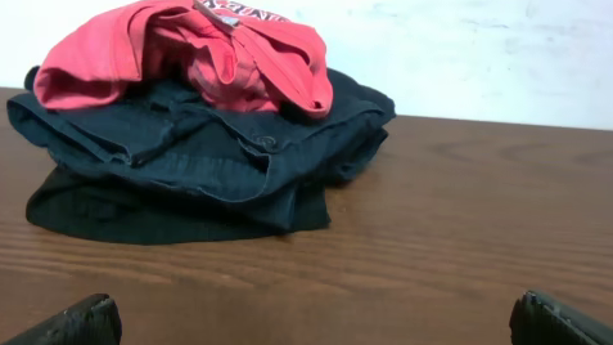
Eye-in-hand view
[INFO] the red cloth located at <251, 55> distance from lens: 31.7 cm
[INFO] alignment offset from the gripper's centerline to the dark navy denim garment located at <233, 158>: Left by 6.3 cm; down by 6.0 cm
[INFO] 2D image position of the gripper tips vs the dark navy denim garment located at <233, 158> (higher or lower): Lower
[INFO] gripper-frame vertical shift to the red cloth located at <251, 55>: Up by 0.8 cm
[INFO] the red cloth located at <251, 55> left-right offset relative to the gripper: Left by 5.1 cm
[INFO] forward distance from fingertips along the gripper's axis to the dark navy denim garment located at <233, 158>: 21.1 cm
